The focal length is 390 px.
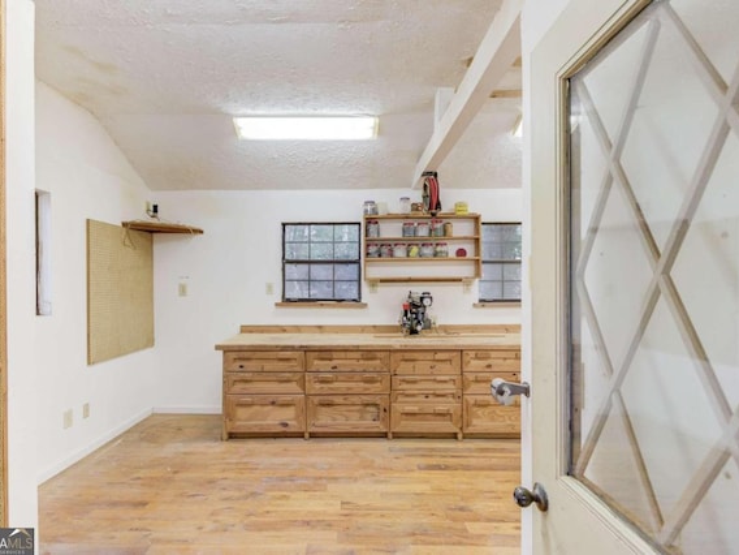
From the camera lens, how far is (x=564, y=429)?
80 centimetres

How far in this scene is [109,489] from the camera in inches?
97.3

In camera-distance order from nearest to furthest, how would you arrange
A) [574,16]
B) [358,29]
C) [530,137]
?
[574,16], [530,137], [358,29]

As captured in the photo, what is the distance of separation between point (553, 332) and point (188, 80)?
2.69m

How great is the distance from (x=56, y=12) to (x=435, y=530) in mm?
3266

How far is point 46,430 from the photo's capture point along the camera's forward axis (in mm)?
2592

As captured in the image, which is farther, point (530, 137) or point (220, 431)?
point (220, 431)

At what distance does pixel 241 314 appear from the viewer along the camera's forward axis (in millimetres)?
3871

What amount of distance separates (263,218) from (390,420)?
2.26 meters

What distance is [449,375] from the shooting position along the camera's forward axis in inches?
127

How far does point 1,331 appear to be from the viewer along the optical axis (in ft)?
3.54

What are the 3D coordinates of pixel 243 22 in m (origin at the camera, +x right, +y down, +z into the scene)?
(-0.64, -1.30, 1.99)

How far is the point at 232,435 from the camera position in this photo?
3.21m

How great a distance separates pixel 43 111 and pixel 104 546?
264 centimetres

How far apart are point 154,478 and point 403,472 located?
1.68 metres

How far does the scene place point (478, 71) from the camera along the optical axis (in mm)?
1804

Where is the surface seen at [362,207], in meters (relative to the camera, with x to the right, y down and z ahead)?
(-0.07, -0.69, 3.85)

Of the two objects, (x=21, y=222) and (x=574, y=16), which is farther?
(x=21, y=222)

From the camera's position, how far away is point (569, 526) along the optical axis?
0.74 m

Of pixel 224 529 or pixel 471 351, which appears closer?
pixel 224 529

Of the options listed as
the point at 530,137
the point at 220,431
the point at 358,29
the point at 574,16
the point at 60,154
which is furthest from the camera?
the point at 220,431

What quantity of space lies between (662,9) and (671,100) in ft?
0.45

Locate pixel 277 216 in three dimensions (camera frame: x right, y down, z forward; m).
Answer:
(-0.92, -0.60, 3.88)
